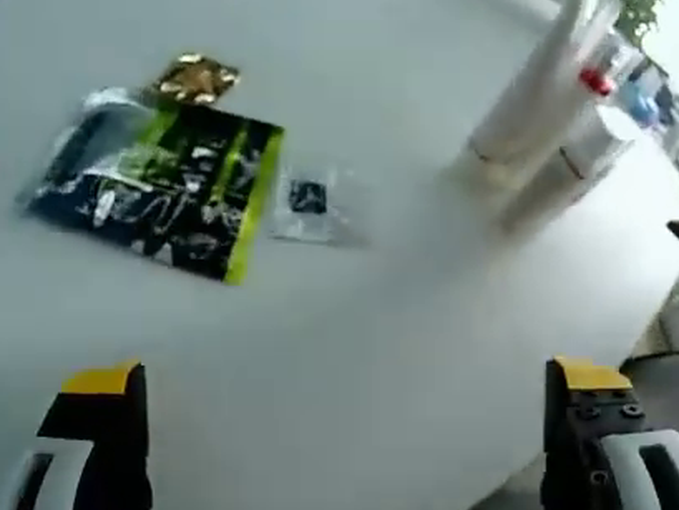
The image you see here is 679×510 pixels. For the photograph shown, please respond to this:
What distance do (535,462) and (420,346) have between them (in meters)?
0.12

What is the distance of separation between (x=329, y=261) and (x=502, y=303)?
0.12 m

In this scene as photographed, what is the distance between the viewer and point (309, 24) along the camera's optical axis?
0.31 metres

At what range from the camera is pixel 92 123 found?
0.19 metres

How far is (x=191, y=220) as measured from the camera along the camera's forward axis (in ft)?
0.61

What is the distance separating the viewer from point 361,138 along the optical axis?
0.25m

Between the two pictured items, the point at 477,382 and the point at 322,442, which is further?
the point at 477,382

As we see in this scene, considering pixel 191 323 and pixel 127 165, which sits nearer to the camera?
pixel 191 323

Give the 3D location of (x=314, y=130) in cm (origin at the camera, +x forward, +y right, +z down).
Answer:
(24.4, -1.8, -9.0)

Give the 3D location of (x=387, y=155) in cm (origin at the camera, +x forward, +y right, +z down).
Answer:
(25.4, 3.6, -7.4)

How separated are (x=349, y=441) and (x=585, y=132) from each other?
226 millimetres

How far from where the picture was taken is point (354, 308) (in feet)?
0.64

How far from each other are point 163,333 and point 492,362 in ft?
0.63

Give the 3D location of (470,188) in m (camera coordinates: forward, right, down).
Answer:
(0.265, 0.105, -0.051)

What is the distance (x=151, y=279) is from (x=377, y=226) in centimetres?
13.8

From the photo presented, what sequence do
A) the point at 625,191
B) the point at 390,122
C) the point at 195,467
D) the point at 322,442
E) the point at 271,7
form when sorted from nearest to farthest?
the point at 195,467 → the point at 322,442 → the point at 390,122 → the point at 271,7 → the point at 625,191

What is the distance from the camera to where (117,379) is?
3.30 inches

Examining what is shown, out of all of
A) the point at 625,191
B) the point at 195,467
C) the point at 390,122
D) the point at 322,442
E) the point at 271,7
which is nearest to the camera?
the point at 195,467

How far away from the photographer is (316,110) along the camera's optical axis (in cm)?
25.4

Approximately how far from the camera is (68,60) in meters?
0.21

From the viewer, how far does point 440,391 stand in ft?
0.61

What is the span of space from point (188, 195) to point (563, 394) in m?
0.20

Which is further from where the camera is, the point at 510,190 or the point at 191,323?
the point at 510,190
